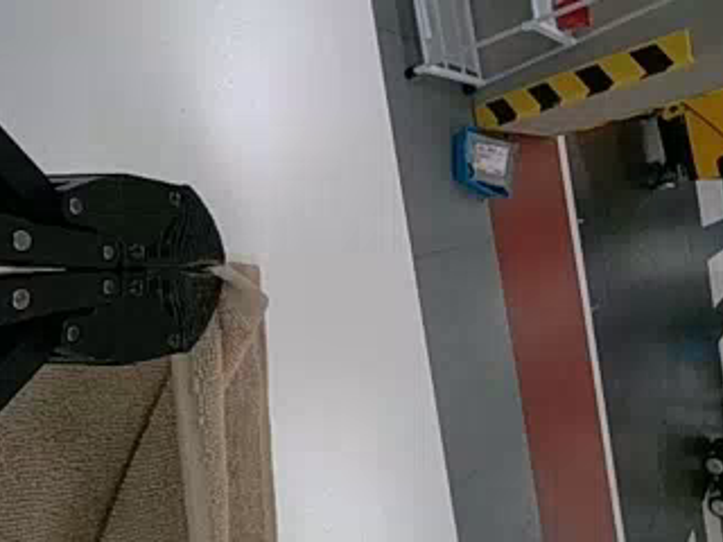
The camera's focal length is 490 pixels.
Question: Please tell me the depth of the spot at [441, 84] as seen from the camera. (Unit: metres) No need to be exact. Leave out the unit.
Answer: 1.9

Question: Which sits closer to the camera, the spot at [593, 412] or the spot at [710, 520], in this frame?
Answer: spot at [593, 412]

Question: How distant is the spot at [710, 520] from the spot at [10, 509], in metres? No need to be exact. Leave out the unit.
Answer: 5.7

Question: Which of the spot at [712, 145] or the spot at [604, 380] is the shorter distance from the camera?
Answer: spot at [604, 380]

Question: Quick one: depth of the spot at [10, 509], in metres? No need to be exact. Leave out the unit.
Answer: 0.2

